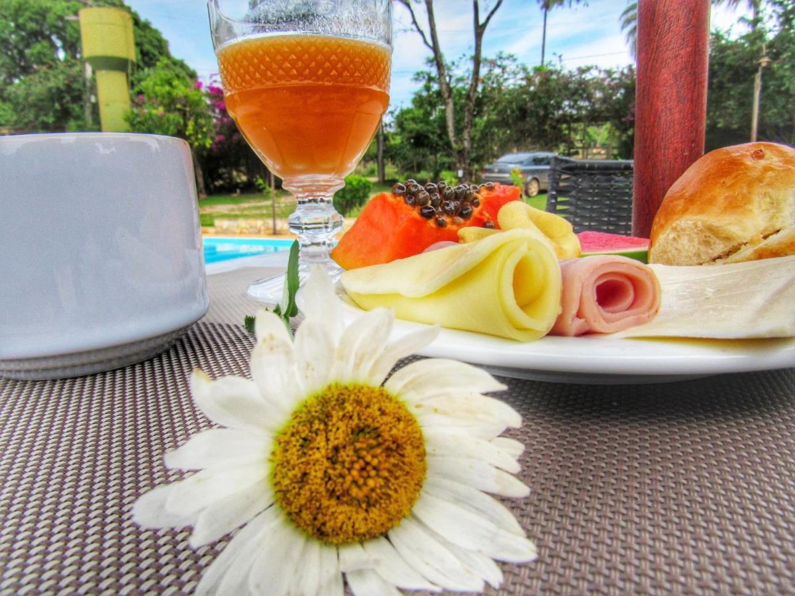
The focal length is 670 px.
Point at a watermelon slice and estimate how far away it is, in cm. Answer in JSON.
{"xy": [613, 245], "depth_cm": 39.1}
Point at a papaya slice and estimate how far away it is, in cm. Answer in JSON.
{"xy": [417, 220], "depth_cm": 35.4}
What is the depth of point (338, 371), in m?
0.164
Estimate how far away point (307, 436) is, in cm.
16.0
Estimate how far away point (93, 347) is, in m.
0.249
